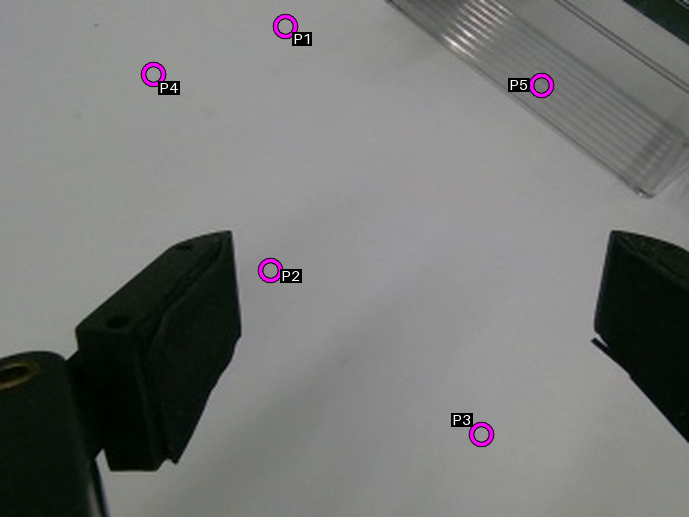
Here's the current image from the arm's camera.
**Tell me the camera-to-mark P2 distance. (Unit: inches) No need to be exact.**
Approx. 9 inches.

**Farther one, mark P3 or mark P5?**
Mark P5.

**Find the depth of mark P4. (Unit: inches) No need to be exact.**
Approx. 11 inches.

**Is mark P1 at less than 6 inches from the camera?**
Nope.

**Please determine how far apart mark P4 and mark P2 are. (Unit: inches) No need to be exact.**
Approx. 6 inches.

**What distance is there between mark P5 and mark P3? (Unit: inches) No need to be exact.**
Approx. 10 inches.

